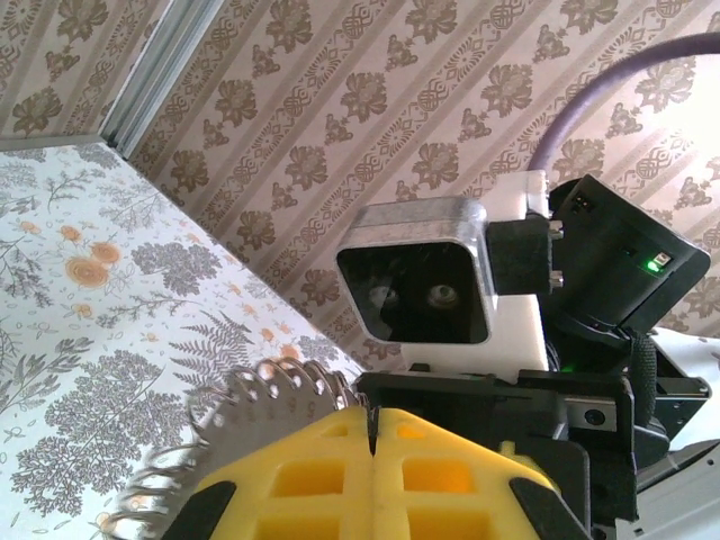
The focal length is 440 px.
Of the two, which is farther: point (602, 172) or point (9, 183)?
point (602, 172)

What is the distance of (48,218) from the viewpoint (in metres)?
0.462

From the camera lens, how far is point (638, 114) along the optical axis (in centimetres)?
57.3

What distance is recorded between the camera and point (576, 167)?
0.607 metres

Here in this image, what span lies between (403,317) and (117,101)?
27.30 inches

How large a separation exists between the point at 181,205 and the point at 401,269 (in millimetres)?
688

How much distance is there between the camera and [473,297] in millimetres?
124

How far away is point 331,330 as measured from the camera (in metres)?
0.756

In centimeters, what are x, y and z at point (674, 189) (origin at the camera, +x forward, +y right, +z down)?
(59.6, 42.7, -11.2)

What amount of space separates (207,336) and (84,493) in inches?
8.24

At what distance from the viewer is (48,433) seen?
0.322 m

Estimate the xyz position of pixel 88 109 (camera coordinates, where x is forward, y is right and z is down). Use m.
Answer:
(0.611, -0.388, -0.227)

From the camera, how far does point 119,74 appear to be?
2.019 ft

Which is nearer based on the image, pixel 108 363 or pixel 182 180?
pixel 108 363

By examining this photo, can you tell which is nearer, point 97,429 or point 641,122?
point 97,429

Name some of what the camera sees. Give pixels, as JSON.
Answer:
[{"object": "keyring", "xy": [252, 411]}]

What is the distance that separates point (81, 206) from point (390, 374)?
1.638 ft

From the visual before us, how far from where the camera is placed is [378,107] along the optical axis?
622mm
